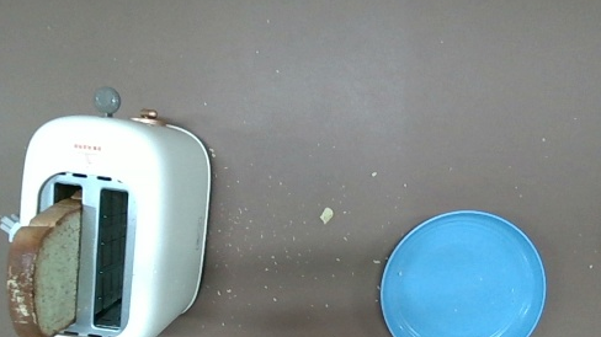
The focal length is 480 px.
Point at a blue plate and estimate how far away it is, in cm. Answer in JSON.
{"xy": [463, 289], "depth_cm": 58.6}
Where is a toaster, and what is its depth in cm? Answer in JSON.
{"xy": [137, 172], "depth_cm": 41.4}
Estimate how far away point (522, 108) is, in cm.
56.0
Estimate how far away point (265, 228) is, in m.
0.583
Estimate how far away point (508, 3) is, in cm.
54.2
